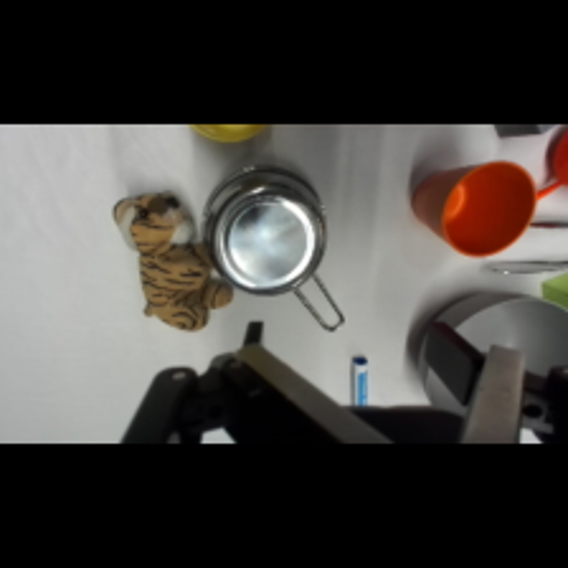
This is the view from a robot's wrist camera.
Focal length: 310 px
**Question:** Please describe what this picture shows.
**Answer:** The picture shows a robot gripper above a white surface on which a striped plush toy, a shiny metal container with a wire handle, an orange cup, a blue and white marker-like object and several other items are placed.

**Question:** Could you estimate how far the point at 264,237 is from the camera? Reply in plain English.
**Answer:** The estimated depth of the point at 264,237 from the camera is 28.2 cm.

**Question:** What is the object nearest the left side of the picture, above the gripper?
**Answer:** It is a plush tiger toy with orange-brown fur and dark stripes.

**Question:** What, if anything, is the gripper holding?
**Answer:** Nothing appears to be held.

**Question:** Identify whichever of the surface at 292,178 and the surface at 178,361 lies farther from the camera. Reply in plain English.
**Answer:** Of the surface at 292,178 and the surface at 178,361, the one with the larger depth is the surface at 178,361.

